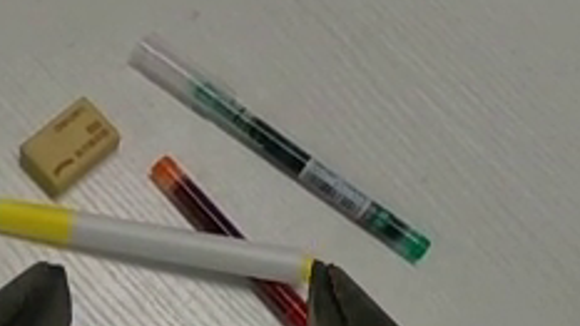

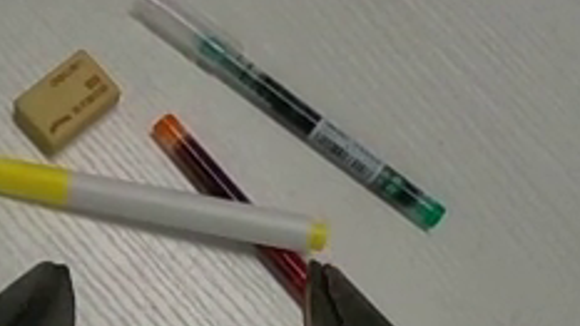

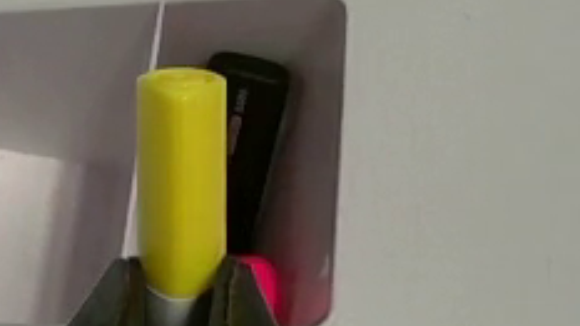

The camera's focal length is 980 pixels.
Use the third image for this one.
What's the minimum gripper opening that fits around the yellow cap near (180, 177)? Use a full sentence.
The estimated width of the yellow cap near (180, 177) is 1.2 centimetres.
